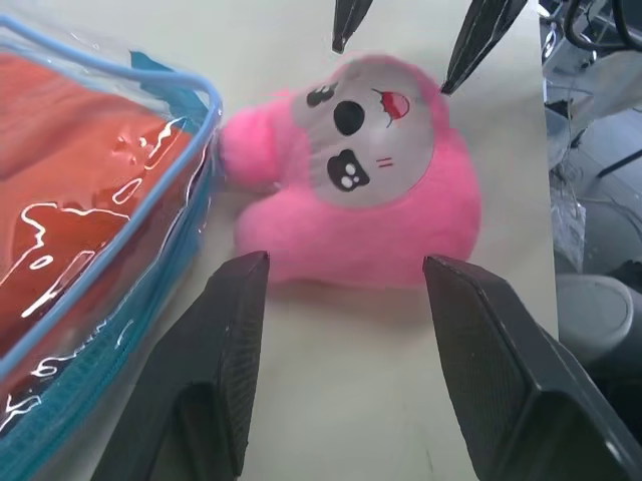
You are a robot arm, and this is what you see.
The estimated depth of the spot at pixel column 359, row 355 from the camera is 13.6 centimeters.
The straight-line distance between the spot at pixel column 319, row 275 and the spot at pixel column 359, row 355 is 3.1 centimeters.
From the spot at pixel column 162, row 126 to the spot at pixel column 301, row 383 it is 11.0 centimeters.
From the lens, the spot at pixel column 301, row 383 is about 12.8 centimeters away.
